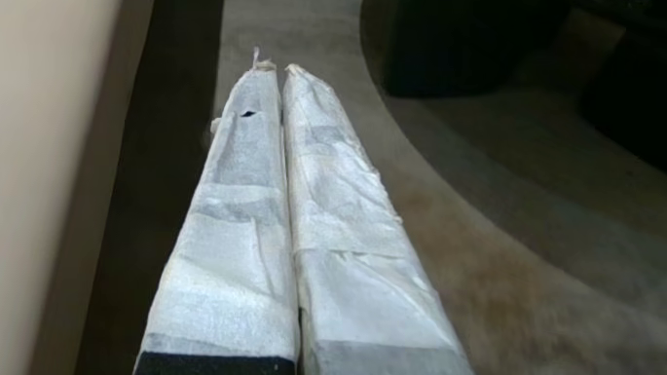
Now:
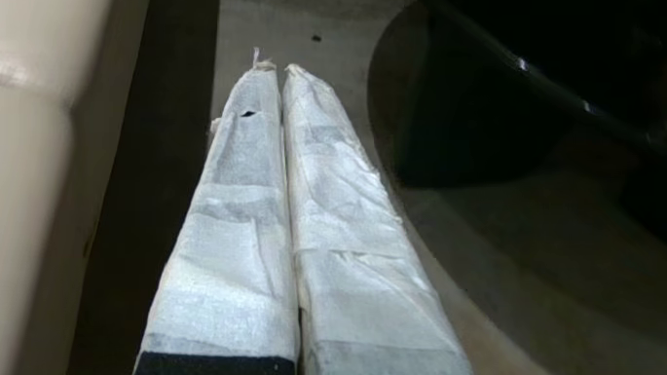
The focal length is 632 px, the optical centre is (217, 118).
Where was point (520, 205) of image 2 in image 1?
[493, 112]
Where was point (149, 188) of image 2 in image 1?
[168, 93]
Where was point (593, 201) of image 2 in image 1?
[557, 110]
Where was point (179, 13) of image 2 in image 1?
out of view
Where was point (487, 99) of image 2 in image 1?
[459, 5]
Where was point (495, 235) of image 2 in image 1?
[469, 134]
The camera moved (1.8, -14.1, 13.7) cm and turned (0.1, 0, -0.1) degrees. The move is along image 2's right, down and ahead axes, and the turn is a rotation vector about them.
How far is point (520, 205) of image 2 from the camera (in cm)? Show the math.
In image 1: (493, 112)
Lens distortion: small
With the camera's turn undone = (493, 112) rotated by (-0.1, 0, 0.1) degrees = (493, 114)
Disparity in y = 114 - 205 = -91 px
Pixels from centre = 114 - 118 = -4 px
Depth = (focal length * move down - pixels from centre * move ahead) / disparity = (632 * (-14.1) - (-4) * 13.7) / (-91) = (-8911.2 - (-54.8)) / (-91) = -8856.4 / (-91) = 97.3 cm
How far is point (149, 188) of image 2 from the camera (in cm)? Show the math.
In image 1: (168, 93)
Lens distortion: small
With the camera's turn undone = (168, 93) rotated by (-0.1, 0, 0.1) degrees = (168, 94)
Disparity in y = 94 - 188 = -94 px
Pixels from centre = 94 - 118 = -24 px
Depth = (focal length * move down - pixels from centre * move ahead) / disparity = (632 * (-14.1) - (-24) * 13.7) / (-94) = (-8911.2 - (-328.8)) / (-94) = -8582.4 / (-94) = 91.3 cm
